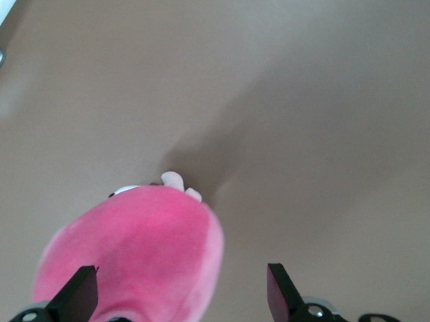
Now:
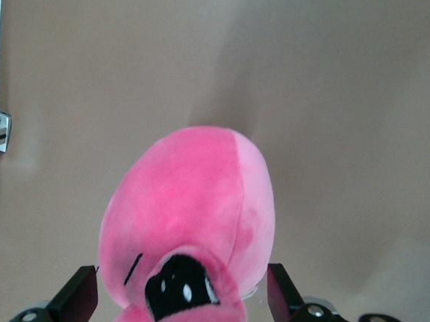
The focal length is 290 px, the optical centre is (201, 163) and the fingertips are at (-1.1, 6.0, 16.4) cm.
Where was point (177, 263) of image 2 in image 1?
out of view
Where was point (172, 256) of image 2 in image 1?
[119, 317]
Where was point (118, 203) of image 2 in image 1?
[84, 232]
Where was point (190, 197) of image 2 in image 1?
[153, 264]
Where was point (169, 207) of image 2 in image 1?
[132, 265]
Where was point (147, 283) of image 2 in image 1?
out of view
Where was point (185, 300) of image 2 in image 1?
out of view
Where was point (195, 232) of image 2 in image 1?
[145, 298]
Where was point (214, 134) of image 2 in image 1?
[195, 209]
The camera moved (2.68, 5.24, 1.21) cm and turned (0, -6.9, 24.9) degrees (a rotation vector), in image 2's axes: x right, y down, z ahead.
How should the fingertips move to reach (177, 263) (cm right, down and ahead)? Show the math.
In image 1: out of view, so can't triangulate
Estimated depth ≈ 15.9 cm
Right of the camera = (x - centre x) * depth / focal length = (177 - 201) * 15.9 / 290 = -1.3 cm
Down from the camera = (y - centre y) * depth / focal length = (263 - 163) * 15.9 / 290 = 5.5 cm
Offset = (right, down, depth) - fingertips = (-1.3, 5.5, 15.9) - (-1.1, 6.0, 16.4) = (-0.2, -0.5, -0.5) cm
Between the fingers? yes
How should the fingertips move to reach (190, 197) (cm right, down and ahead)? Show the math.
In image 1: (153, 264)
Lens distortion: small
With the camera's turn undone = (153, 264) rotated by (0, 6.9, -24.9) degrees = (234, 267)
Disparity in y = 267 - 197 = 70 px
Pixels from centre = 267 - 163 = 104 px
Depth = (focal length * move down - pixels from centre * move ahead) / disparity = (290 * 5.24 - 104 * 1.21) / 70 = (1519.6 - 125.84) / 70 = 1393.76 / 70 = 19.9 cm
Right of the camera = (x - centre x) * depth / focal length = (190 - 201) * 19.9 / 290 = -0.8 cm
Down from the camera = (y - centre y) * depth / focal length = (197 - 163) * 19.9 / 290 = 2.3 cm
Offset = (right, down, depth) - fingertips = (-0.8, 2.3, 19.9) - (-1.1, 6.0, 16.4) = (0.3, -3.7, 3.5) cm
Between the fingers? no
